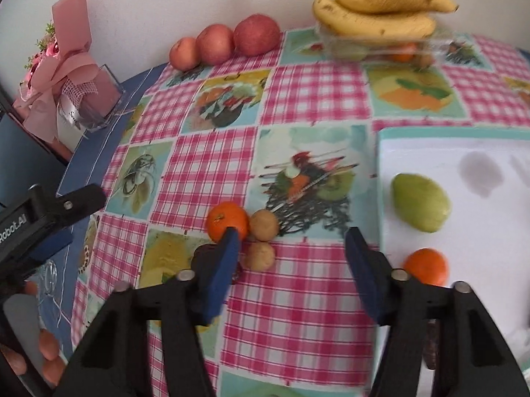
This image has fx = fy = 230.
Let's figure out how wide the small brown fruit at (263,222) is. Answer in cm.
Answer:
2.4
